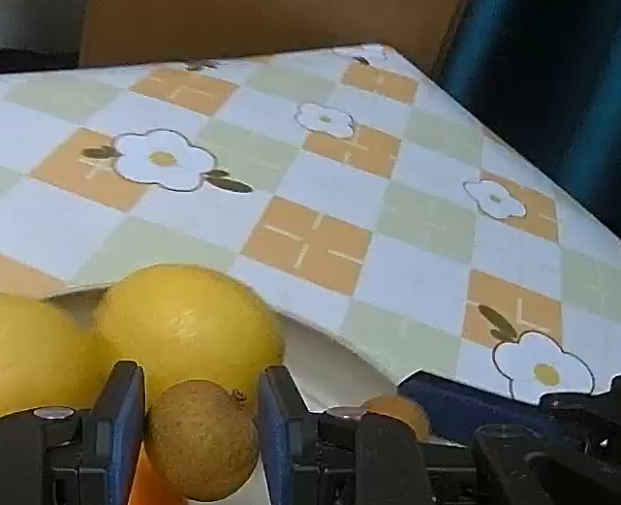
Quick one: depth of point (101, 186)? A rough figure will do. Maybe 0.34m.
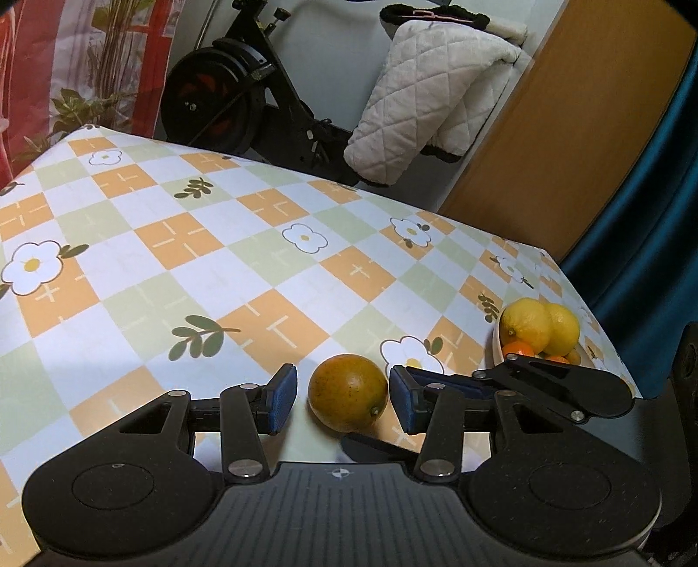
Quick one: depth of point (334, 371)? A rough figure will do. Maybe 0.16m.
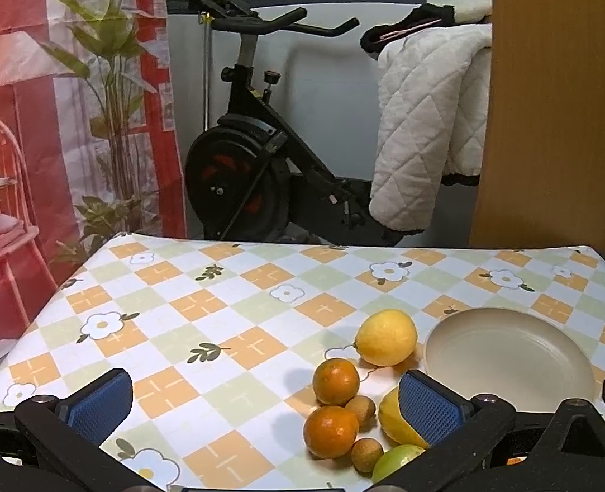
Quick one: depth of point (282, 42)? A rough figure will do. Maybe 1.46m.
